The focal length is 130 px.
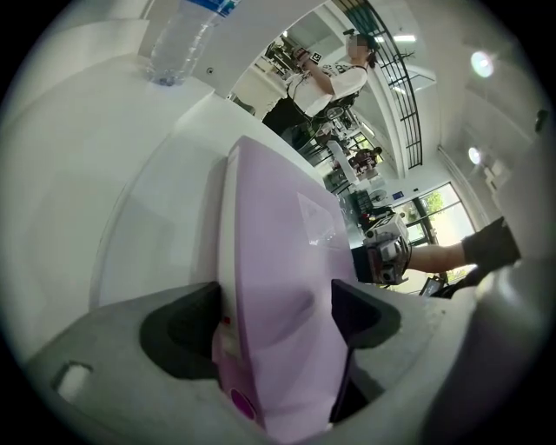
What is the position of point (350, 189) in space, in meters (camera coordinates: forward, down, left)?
(4.321, -1.121, -2.653)

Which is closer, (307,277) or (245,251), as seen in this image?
(245,251)

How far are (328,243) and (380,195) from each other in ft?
17.648

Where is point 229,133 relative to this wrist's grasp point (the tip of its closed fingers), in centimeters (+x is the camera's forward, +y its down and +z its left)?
(6.4, -18.8, 8.1)

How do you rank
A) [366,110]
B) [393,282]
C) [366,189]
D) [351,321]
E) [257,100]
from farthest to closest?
[366,189] → [366,110] → [257,100] → [393,282] → [351,321]

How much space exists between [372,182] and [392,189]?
2.672 feet

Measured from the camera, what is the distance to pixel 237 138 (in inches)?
7.21

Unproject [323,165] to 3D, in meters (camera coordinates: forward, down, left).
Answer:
(3.438, -1.567, -1.314)

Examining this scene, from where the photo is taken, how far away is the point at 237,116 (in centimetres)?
20.7

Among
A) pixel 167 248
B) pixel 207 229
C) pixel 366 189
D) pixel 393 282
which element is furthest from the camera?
pixel 366 189

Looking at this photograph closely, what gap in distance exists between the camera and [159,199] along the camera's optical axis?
85 millimetres

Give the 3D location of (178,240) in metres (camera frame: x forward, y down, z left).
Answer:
(0.088, 0.015, 0.077)

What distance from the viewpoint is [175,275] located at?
0.255ft

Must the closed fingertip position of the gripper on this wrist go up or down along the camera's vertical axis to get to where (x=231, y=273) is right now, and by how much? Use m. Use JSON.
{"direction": "up", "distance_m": 0.023}

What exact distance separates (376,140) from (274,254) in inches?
226.77

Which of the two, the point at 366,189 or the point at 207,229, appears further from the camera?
the point at 366,189

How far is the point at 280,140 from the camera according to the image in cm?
30.1

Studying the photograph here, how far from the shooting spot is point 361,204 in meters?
4.104

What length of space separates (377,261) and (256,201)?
29.4cm

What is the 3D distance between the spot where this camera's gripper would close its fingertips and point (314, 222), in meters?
0.059

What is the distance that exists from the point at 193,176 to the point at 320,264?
0.146 m

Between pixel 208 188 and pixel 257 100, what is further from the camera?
pixel 257 100

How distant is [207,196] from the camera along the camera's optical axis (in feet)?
0.389

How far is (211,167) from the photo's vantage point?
0.132 metres

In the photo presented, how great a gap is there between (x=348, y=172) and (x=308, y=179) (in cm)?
302.6

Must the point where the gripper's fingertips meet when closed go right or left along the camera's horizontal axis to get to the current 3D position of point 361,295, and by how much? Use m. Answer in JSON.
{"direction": "right", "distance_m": 0.033}

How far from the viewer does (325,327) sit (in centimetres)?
8.9
